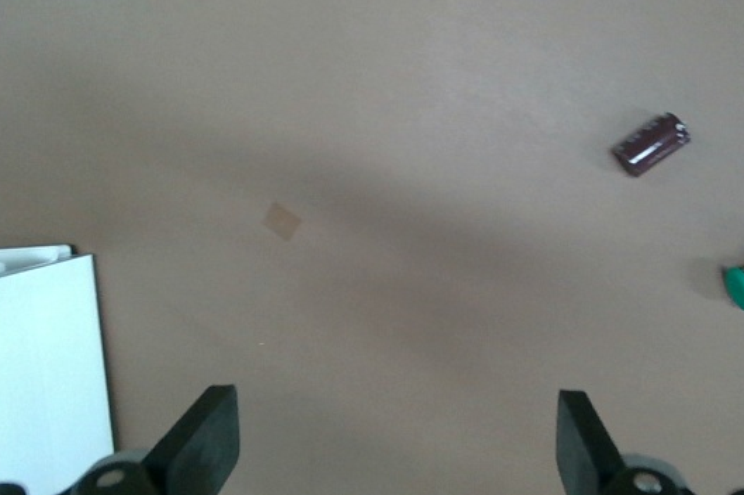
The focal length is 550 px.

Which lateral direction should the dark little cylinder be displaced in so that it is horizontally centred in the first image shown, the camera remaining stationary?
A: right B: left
B
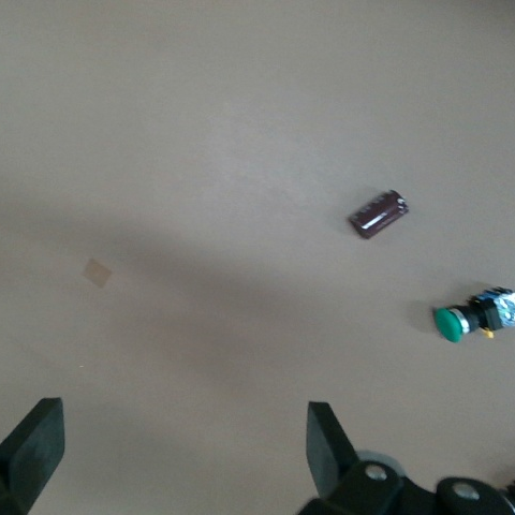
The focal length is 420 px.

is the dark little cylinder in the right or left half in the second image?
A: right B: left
A
